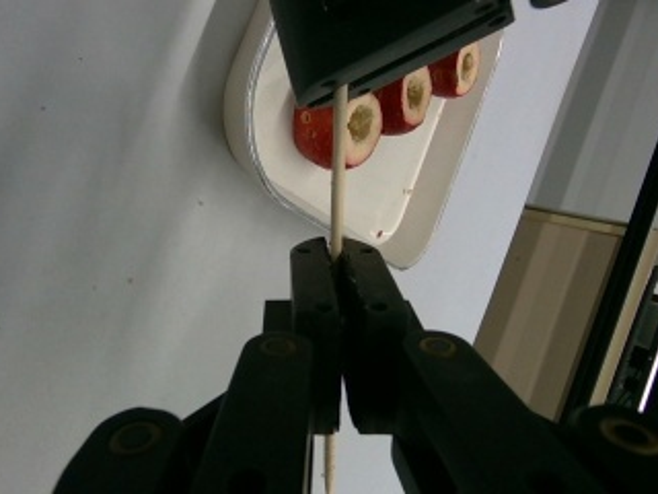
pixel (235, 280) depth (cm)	15
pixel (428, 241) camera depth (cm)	23
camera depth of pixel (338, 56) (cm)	8
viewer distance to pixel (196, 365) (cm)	15
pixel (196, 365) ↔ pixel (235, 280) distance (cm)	3
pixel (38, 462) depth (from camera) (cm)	11
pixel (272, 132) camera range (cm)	14
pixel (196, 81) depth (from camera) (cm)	12
